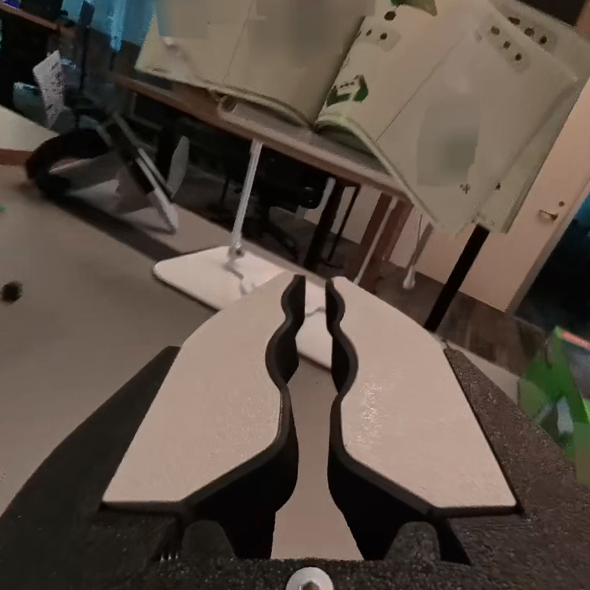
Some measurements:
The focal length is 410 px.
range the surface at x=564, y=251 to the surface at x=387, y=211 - 1.94m
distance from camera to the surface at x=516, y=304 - 3.47m
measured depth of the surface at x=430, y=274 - 3.77m
